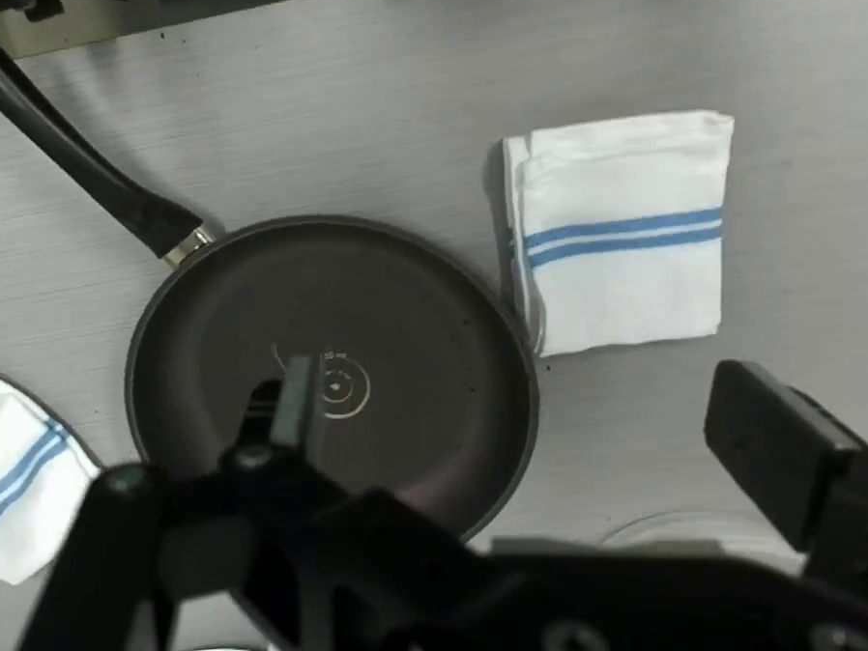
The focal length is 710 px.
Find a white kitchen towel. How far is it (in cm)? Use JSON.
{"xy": [617, 181], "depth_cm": 49.3}
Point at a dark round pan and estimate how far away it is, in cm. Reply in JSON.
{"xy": [333, 287], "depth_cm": 55.5}
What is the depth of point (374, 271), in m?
0.545
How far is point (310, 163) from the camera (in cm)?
52.0
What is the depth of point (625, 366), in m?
0.571
